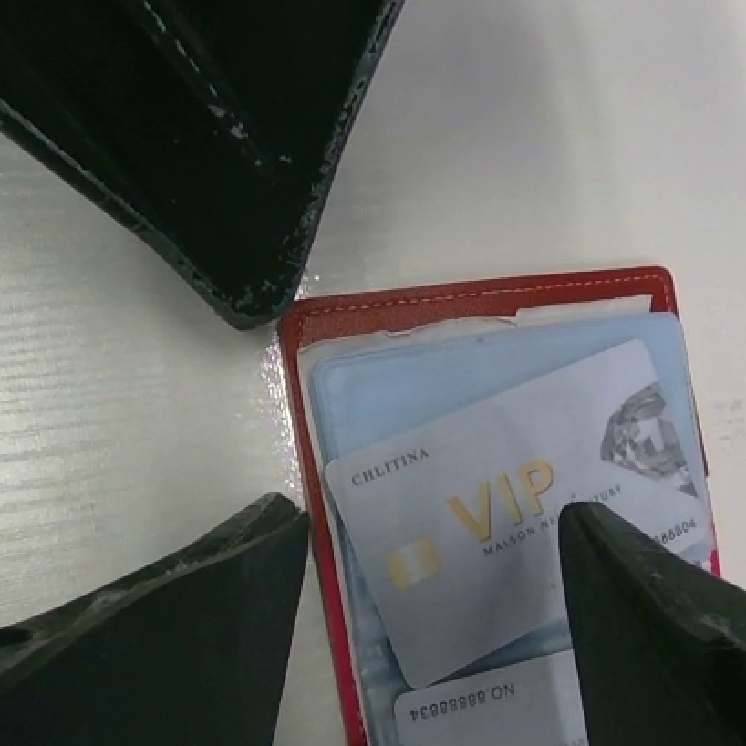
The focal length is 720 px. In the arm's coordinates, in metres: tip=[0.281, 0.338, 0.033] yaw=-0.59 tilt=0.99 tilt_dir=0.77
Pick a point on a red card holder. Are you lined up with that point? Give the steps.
Red card holder: pixel (327, 318)
Going straight down, the gripper lands at: (417, 521)
Offset right in the picture ≈ -0.020 m
Offset up in the picture ≈ 0.044 m
Picture right, in the arm's axes = (cos(yaw), sin(yaw)) = (cos(-0.59), sin(-0.59)) = (0.831, -0.556)
Picture up, in the arm's axes = (-sin(yaw), cos(yaw)) = (0.556, 0.831)
Move = offset right · picture right + offset up · picture up = -0.020 · (0.831, -0.556) + 0.044 · (0.556, 0.831) = (0.008, 0.048) m
Goal = tip + move = (0.281, 0.338) + (0.008, 0.048) = (0.289, 0.386) m
Distance to move = √(0.008² + 0.048²) = 0.049 m
Lined up (within 0.02 m)? 0.049 ≥ 0.02, so no
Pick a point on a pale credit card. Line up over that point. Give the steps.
Pale credit card: pixel (449, 506)
Going straight down, the gripper lands at: (417, 521)
Offset right in the picture ≈ 0.008 m
Offset up in the picture ≈ 0.003 m
Picture right, in the arm's axes = (cos(yaw), sin(yaw)) = (cos(-0.59), sin(-0.59)) = (0.831, -0.556)
Picture up, in the arm's axes = (-sin(yaw), cos(yaw)) = (0.556, 0.831)
Move = offset right · picture right + offset up · picture up = 0.008 · (0.831, -0.556) + 0.003 · (0.556, 0.831) = (0.008, -0.002) m
Goal = tip + move = (0.281, 0.338) + (0.008, -0.002) = (0.289, 0.336) m
Distance to move = √(0.008² + (-0.002)²) = 0.008 m
Lined up already (within 0.02 m)? 0.008 < 0.02, so yes
